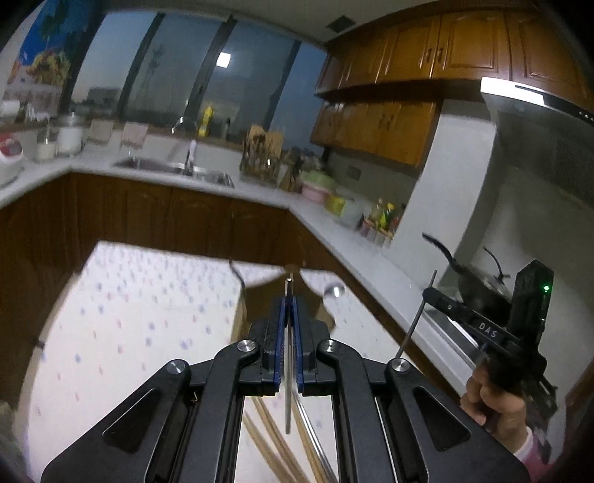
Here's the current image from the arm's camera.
Operator: Find the distance between the sink at pixel (175, 167) and the camera.
Options: 3.468 m | 2.225 m | 0.916 m | 1.427 m
Robot: 1.427 m
Operator: Range to the pan at pixel (479, 282)?
Options: 0.244 m | 0.117 m | 0.511 m
Robot: 0.511 m
Operator: Find which of the utensil rack at pixel (261, 156) and the dotted tablecloth at pixel (148, 316) lies farther from the camera.
Options: the utensil rack | the dotted tablecloth
Robot: the utensil rack
Operator: What is the depth value of the spot at pixel (245, 110)?
Options: 2.927 m | 1.704 m
Robot: 1.704 m
Operator: Determine the distance from the utensil rack at pixel (261, 156) to the pan at pixel (479, 282).
Options: 0.847 m | 1.514 m
Robot: 1.514 m
Operator: So how far is the thin metal handle at pixel (316, 438) from the spot at pixel (178, 232)?
Options: 0.792 m | 0.489 m | 1.283 m
Robot: 1.283 m
